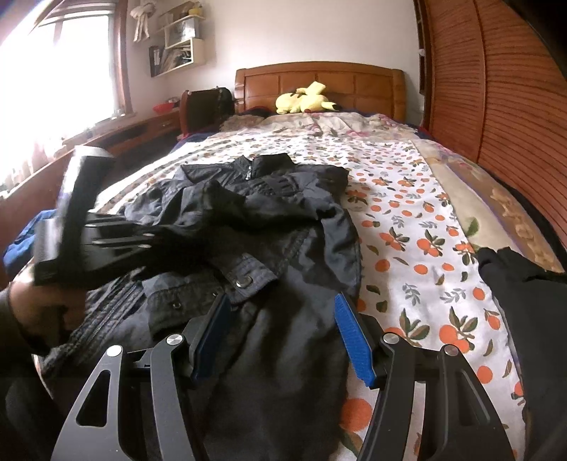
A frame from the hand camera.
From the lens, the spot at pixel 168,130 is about 1519 mm away.
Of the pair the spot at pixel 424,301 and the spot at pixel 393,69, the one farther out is the spot at pixel 393,69.
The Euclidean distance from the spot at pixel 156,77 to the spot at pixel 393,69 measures 2297 mm.
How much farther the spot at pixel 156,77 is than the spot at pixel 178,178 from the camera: 950 mm.
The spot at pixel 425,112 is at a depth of 1102 mm.
